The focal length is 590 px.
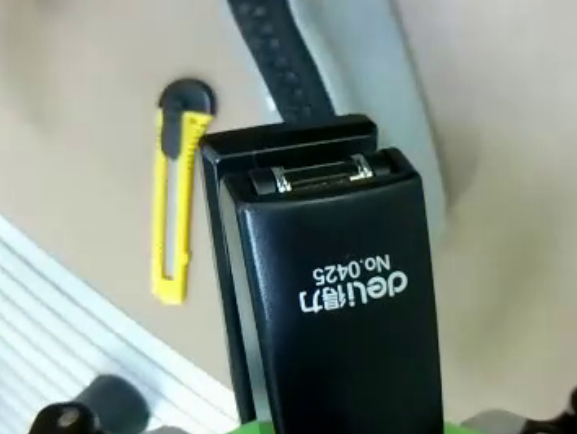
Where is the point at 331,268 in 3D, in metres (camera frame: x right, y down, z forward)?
(0.008, 0.009, 0.105)

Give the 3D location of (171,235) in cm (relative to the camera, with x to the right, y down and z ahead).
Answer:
(-7.5, 1.2, 37.8)

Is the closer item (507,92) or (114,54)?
(507,92)

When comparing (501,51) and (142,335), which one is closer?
(501,51)

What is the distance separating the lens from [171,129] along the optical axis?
35.0 cm

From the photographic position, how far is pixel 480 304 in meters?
0.33

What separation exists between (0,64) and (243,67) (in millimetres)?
193

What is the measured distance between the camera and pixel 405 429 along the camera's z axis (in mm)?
112

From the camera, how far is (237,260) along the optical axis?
110 millimetres

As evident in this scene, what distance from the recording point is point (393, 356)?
11.0 cm

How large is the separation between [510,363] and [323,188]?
0.28m

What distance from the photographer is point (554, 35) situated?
0.29m

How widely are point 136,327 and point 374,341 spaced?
506mm

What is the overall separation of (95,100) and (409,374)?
323 millimetres

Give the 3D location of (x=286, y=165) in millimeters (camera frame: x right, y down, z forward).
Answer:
(0, -10, 118)

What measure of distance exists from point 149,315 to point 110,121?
135mm

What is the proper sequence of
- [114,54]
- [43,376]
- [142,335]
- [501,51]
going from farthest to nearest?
[43,376] → [142,335] → [114,54] → [501,51]

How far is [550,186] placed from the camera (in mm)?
307

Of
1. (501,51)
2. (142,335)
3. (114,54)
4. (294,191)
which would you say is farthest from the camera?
(142,335)

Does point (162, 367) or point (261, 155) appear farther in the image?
point (162, 367)

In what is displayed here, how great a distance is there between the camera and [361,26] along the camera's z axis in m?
0.28

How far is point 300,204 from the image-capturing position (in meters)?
0.10

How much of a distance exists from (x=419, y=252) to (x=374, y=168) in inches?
0.73
